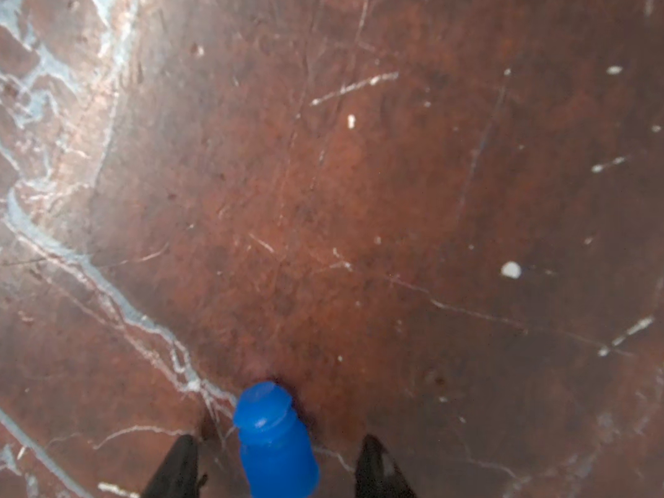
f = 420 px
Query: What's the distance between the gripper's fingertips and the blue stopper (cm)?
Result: 0.8 cm
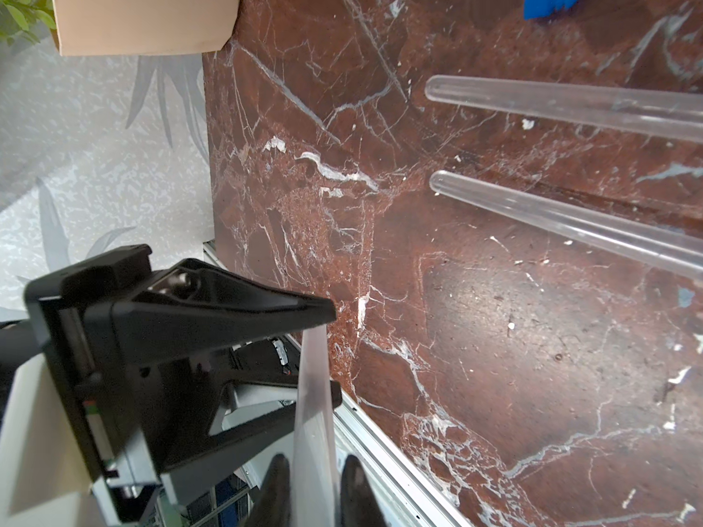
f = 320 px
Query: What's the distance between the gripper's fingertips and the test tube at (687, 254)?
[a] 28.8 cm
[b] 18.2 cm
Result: b
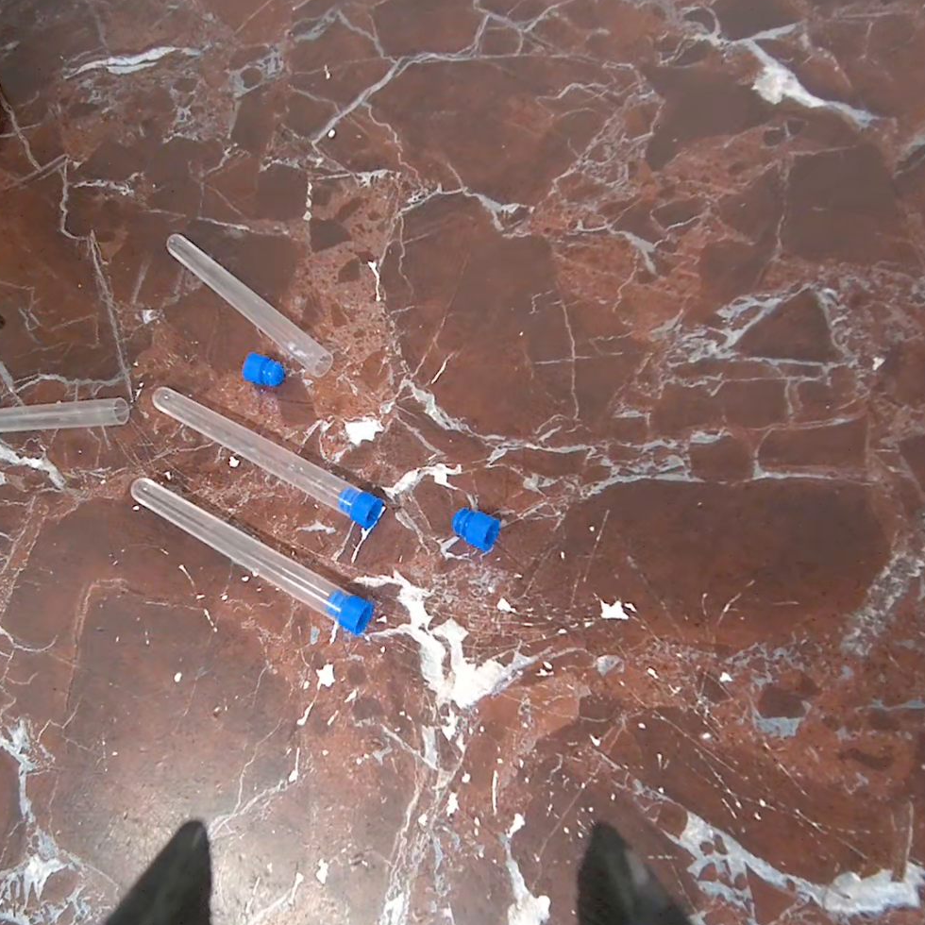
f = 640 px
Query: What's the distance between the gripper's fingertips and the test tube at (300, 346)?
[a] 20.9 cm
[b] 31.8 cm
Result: b
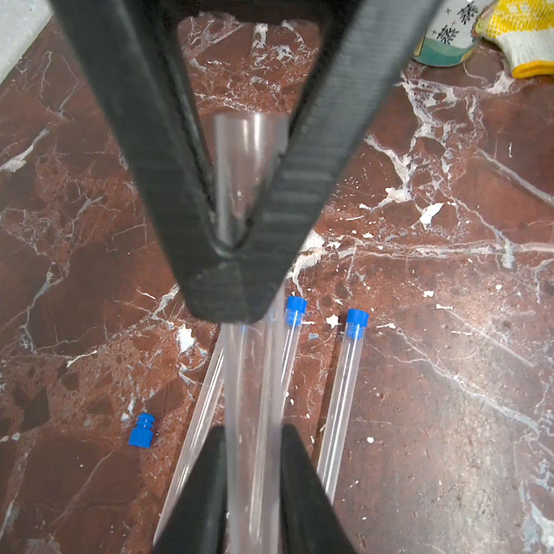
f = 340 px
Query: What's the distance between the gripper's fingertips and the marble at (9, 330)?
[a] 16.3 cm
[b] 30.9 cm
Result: b
